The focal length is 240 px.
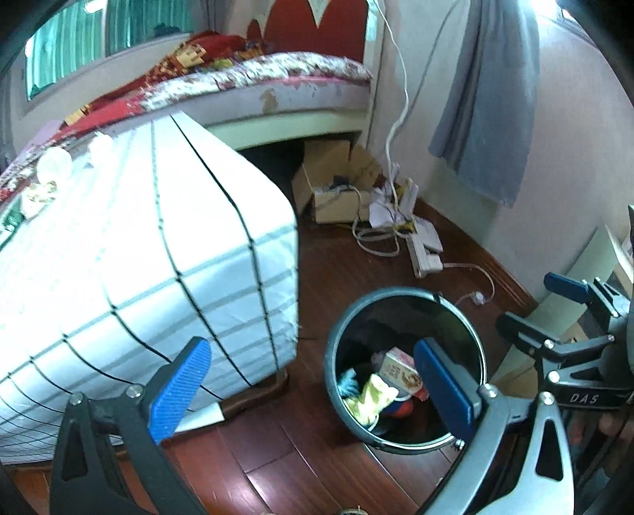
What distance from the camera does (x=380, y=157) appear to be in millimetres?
919

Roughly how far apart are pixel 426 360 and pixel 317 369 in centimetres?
44.1

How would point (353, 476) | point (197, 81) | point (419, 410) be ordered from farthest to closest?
point (197, 81), point (419, 410), point (353, 476)

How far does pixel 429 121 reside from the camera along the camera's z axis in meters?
0.648

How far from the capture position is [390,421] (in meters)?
0.401

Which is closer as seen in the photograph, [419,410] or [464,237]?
[419,410]

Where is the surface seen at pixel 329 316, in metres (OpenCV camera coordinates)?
(0.049, 0.114, 0.588)

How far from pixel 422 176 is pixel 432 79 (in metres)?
0.376

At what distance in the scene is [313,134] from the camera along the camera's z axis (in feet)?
2.525

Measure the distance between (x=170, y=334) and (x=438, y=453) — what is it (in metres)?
0.557

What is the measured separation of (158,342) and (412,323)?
0.374 meters

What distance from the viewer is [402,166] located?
33.44 inches

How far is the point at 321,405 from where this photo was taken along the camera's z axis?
0.441m

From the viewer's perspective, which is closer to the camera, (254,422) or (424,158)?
(254,422)

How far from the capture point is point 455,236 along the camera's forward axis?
2.494 ft

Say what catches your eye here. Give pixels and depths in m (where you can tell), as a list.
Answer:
- small carton (398, 369): 0.383 m
- yellowish wrapper (373, 396): 0.342 m
- white grid-lined cloth (139, 246): 0.116 m
- round black trash bin (337, 357)

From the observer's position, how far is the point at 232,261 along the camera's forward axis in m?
0.135

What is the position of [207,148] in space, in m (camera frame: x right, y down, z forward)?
(-0.105, -0.125, 0.211)
